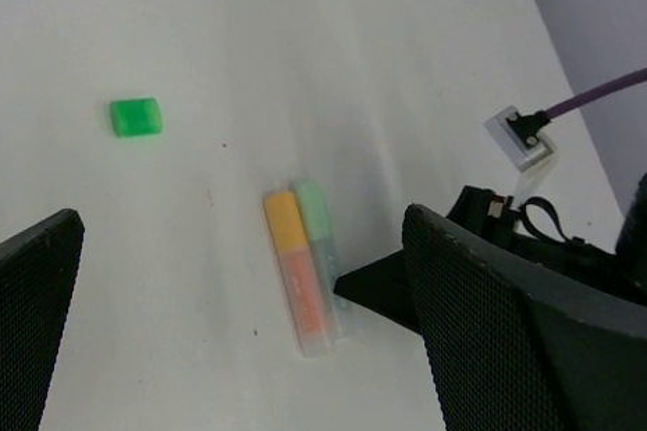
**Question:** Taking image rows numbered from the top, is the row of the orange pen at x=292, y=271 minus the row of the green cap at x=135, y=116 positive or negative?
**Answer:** positive

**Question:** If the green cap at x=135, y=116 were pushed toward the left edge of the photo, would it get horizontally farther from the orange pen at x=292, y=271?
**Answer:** yes

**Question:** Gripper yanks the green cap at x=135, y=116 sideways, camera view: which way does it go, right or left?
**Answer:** right

